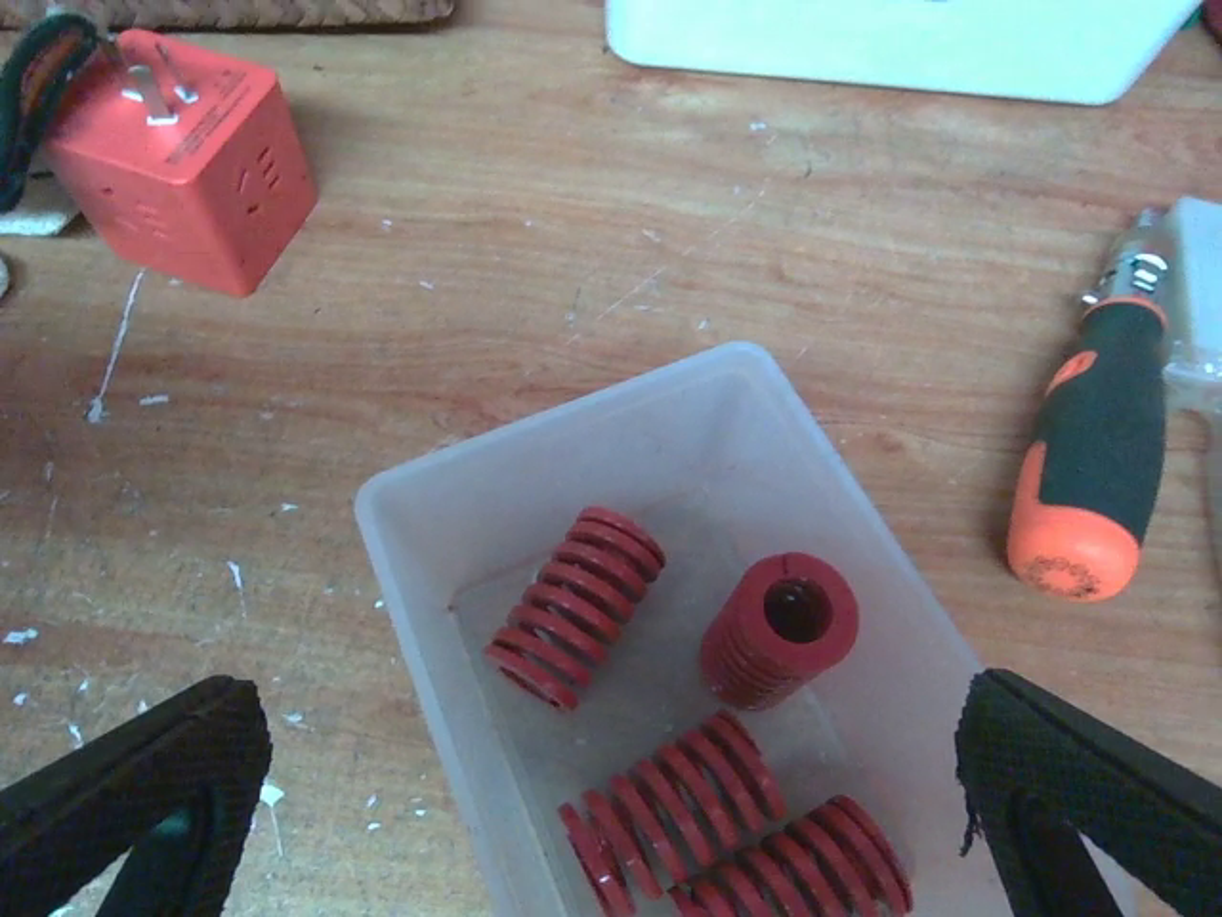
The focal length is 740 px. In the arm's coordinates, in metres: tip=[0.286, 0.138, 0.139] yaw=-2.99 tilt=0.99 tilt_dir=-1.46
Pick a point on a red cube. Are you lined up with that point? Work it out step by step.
Red cube: pixel (180, 130)
Where the gripper would land if lowered vertically: (594, 790)
Gap right in the image ≈ -0.137 m
Gap up in the image ≈ 0.192 m
Image right, in the arm's axes = (cos(yaw), sin(yaw)) = (cos(-2.99), sin(-2.99)) = (-0.989, -0.151)
Image up, in the arm's axes = (-sin(yaw), cos(yaw)) = (0.151, -0.989)
Move = gap right · image right + gap up · image up = -0.137 · (-0.989, -0.151) + 0.192 · (0.151, -0.989) = (0.164, -0.169) m
Target = tip + move = (0.286, 0.138) + (0.164, -0.169) = (0.450, -0.031) m
Distance to move = √(0.164² + (-0.169)²) = 0.235 m
Lined up (within 0.02 m)? 0.235 ≥ 0.02, so no
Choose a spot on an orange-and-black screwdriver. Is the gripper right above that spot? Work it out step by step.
Orange-and-black screwdriver: pixel (1098, 459)
Where the gripper would land if lowered vertically: (594, 790)
Gap right in the image ≈ 0.152 m
Gap up in the image ≈ 0.091 m
Image right, in the arm's axes = (cos(yaw), sin(yaw)) = (cos(-2.99), sin(-2.99)) = (-0.989, -0.151)
Image up, in the arm's axes = (-sin(yaw), cos(yaw)) = (0.151, -0.989)
Move = gap right · image right + gap up · image up = 0.152 · (-0.989, -0.151) + 0.091 · (0.151, -0.989) = (-0.137, -0.113) m
Target = tip + move = (0.286, 0.138) + (-0.137, -0.113) = (0.149, 0.025) m
Distance to move = √((-0.137)² + (-0.113)²) = 0.178 m
Lined up (within 0.02 m)? 0.178 ≥ 0.02, so no
